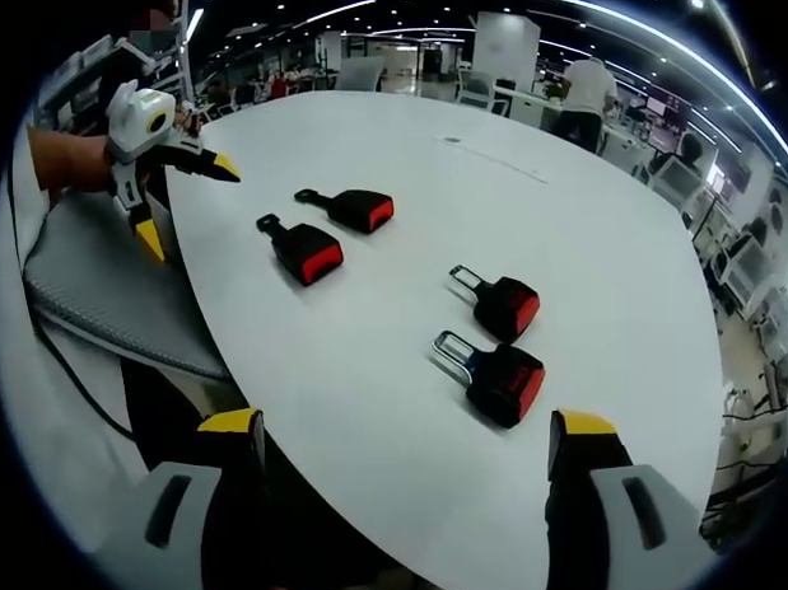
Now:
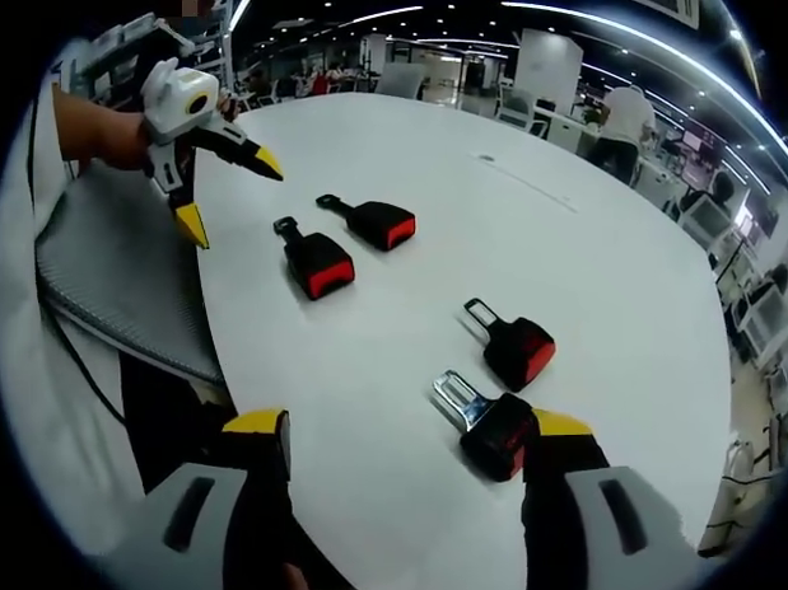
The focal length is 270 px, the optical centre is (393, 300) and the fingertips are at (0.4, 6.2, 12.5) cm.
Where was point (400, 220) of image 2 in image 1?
[379, 203]
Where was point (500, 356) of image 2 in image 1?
[489, 314]
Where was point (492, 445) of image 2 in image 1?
[496, 391]
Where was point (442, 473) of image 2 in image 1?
[452, 426]
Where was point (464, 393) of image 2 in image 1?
[461, 350]
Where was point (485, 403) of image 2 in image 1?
[483, 356]
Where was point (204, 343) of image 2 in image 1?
[205, 342]
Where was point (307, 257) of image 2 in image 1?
[295, 247]
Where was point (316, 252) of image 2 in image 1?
[303, 242]
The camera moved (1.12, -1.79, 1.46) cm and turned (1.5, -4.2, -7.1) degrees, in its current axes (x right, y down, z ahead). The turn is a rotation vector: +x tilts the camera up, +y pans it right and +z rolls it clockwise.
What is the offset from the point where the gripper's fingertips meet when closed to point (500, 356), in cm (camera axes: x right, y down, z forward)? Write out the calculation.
Same point in image 1: (489, 314)
Lens distortion: too large to triangulate
Depth ~ 20.2 cm
Right of the camera ~ 8.6 cm
Down from the camera ~ 4.5 cm
Offset = (right, down, depth) - fingertips = (8.6, 4.5, 20.2) - (0.4, 6.2, 12.5) = (8.2, -1.7, 7.7) cm
Between the fingers? no
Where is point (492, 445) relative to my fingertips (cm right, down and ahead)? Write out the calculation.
Same point in image 1: (496, 391)
Lens distortion: too large to triangulate
Depth ~ 15.0 cm
Right of the camera ~ 6.5 cm
Down from the camera ~ 9.5 cm
Offset = (right, down, depth) - fingertips = (6.5, 9.5, 15.0) - (0.4, 6.2, 12.5) = (6.1, 3.3, 2.5) cm
Between the fingers? no
